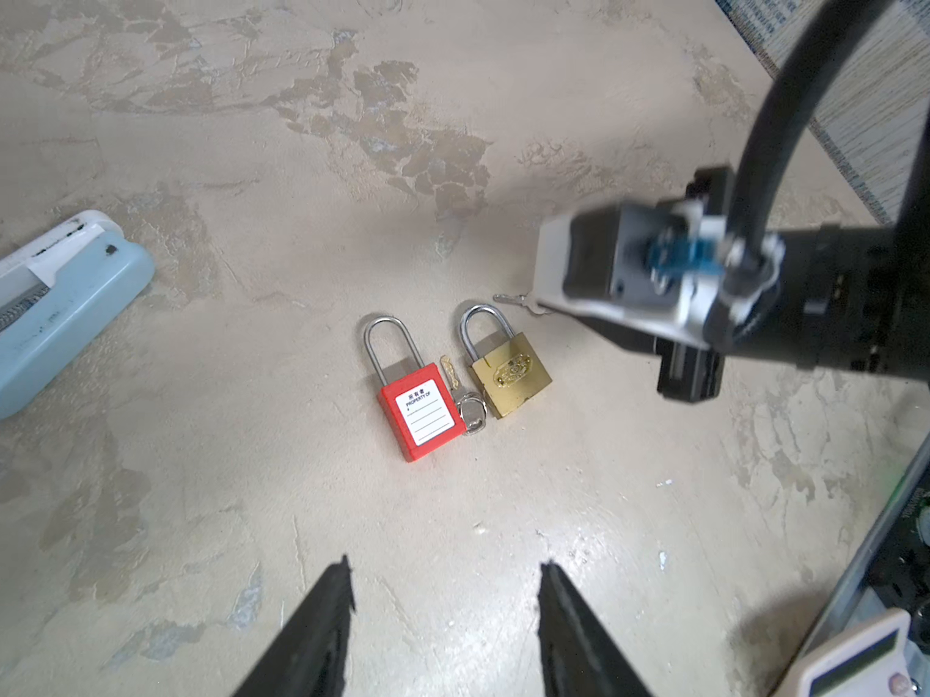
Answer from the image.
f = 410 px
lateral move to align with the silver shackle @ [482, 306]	3.1 cm right.
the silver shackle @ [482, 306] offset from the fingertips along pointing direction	22.1 cm.
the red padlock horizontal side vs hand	Left.
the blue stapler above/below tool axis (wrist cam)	1.1 cm up.
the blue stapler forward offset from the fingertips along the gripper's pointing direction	12.0 cm.
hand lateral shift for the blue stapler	20.3 cm left.
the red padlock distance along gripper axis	14.8 cm.
